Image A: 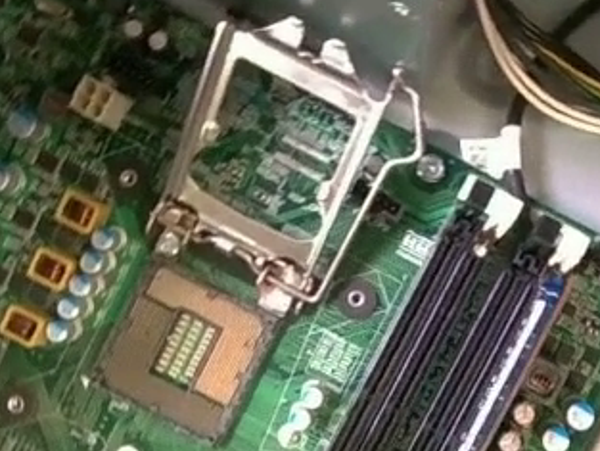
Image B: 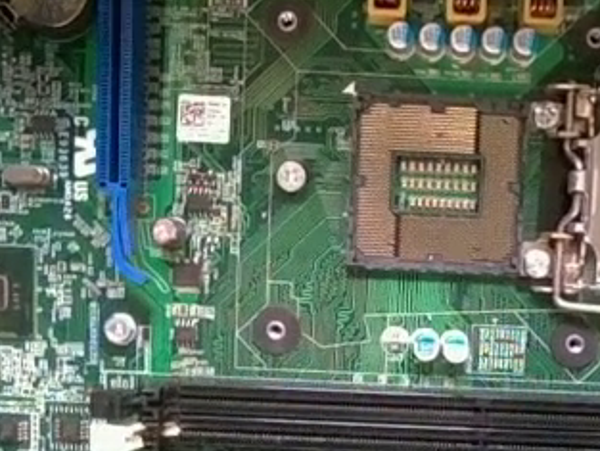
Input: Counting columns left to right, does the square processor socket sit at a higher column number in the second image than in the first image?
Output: Yes
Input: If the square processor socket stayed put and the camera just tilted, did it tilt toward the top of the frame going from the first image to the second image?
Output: No
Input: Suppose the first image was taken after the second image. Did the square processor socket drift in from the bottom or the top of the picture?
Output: The top
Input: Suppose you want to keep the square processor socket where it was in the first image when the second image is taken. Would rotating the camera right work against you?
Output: No
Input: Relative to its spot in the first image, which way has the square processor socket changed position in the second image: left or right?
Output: Right
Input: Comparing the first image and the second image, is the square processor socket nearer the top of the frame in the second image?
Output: Yes
